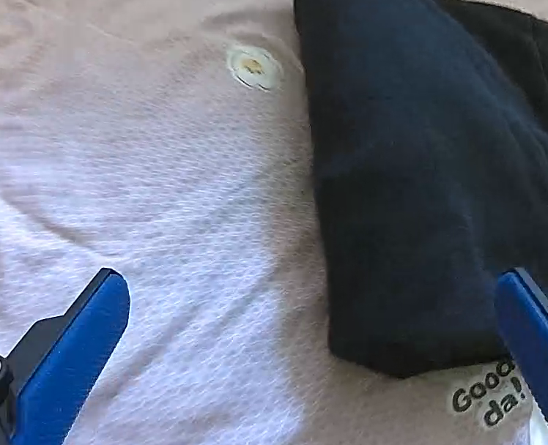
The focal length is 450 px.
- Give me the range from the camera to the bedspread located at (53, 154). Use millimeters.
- 202mm.
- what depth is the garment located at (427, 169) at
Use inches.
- 6.9in.
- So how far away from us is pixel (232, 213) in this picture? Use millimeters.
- 212mm.
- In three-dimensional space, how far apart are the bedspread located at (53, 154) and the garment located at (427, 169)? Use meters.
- 0.174m.
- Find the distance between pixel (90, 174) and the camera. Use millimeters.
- 203mm.
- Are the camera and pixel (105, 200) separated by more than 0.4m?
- No.
